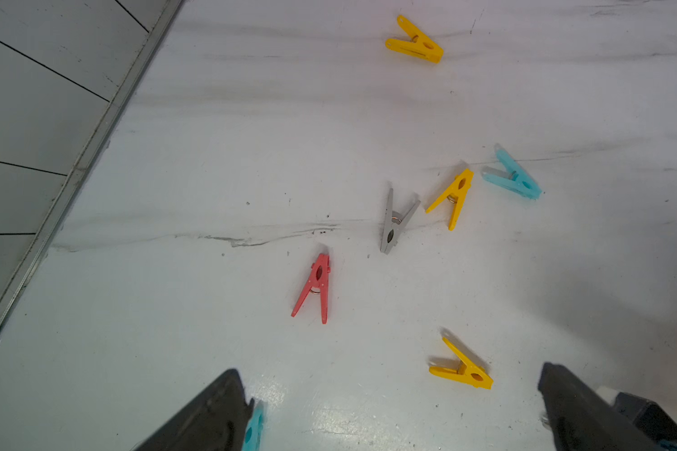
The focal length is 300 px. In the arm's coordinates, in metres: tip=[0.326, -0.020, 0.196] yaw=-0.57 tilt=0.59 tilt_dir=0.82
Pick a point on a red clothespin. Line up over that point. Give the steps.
Red clothespin: at (318, 279)
Where the gripper would land: (359, 289)
Offset right in the picture ≈ -0.036 m
Offset up in the picture ≈ 0.009 m
Picture right, in the arm's axes = (cos(yaw), sin(yaw)) = (cos(-0.57), sin(-0.57)) = (0.842, -0.540)
Picture up, in the arm's axes = (-sin(yaw), cos(yaw)) = (0.540, 0.842)
Move = offset right * picture right + offset up * picture up = -0.036 * (0.842, -0.540) + 0.009 * (0.540, 0.842) = (-0.025, 0.027) m
Target = tip + move = (0.326, -0.020) + (-0.025, 0.027) = (0.301, 0.007) m
Length of the move = sqrt((-0.025)^2 + 0.027^2) = 0.037 m
Already lined up (within 0.02 m)? 0.037 >= 0.02, so no
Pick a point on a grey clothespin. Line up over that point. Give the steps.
Grey clothespin: at (396, 221)
Where the gripper would land: (359, 289)
Offset right in the picture ≈ 0.035 m
Offset up in the picture ≈ 0.057 m
Picture right, in the arm's axes = (cos(yaw), sin(yaw)) = (cos(-0.57), sin(-0.57)) = (0.842, -0.540)
Picture up, in the arm's axes = (-sin(yaw), cos(yaw)) = (0.540, 0.842)
Move = offset right * picture right + offset up * picture up = 0.035 * (0.842, -0.540) + 0.057 * (0.540, 0.842) = (0.060, 0.029) m
Target = tip + move = (0.326, -0.020) + (0.060, 0.029) = (0.386, 0.009) m
Length of the move = sqrt(0.060^2 + 0.029^2) = 0.067 m
Already lined up (within 0.02 m)? 0.067 >= 0.02, so no
